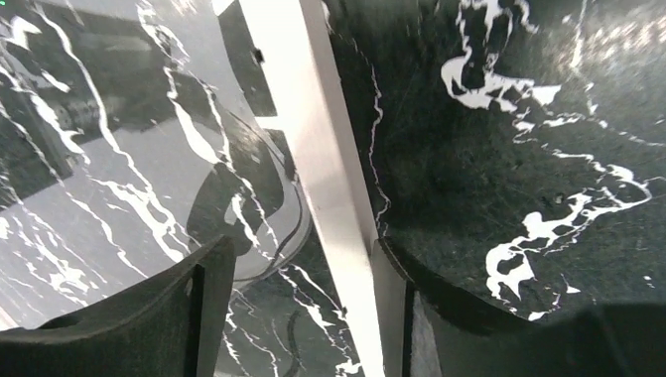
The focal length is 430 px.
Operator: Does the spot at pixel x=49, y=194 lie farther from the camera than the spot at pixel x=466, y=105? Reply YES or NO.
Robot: YES
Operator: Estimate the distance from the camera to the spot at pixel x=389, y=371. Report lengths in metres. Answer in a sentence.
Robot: By my estimate, the spot at pixel x=389, y=371 is 0.113 m from the camera.
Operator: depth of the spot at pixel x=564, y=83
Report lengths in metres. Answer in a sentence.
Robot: The distance between the camera and the spot at pixel x=564, y=83 comes out to 0.115 m.
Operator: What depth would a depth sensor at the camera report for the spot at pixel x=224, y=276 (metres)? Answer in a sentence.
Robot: The range from the camera to the spot at pixel x=224, y=276 is 0.133 m.
